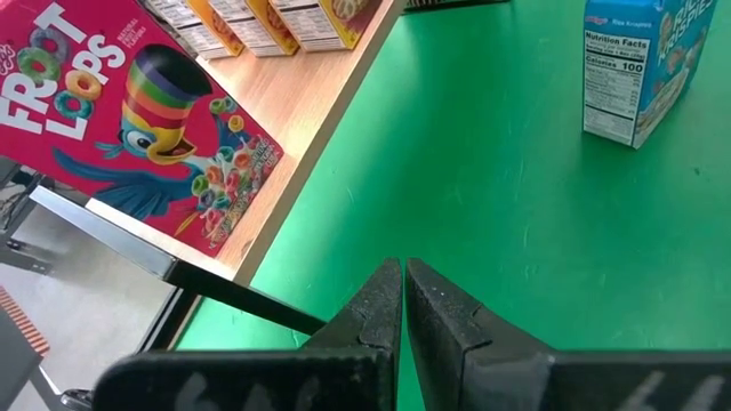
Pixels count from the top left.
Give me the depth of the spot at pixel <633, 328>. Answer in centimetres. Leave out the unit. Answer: 22.6
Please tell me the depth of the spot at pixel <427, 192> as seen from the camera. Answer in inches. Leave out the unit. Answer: 13.3
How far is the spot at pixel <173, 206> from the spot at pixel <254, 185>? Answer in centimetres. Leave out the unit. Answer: 4.4
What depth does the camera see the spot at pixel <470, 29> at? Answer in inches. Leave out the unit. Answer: 16.3
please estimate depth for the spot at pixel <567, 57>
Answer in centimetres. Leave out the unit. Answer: 34.1
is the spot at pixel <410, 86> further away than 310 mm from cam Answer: Yes.
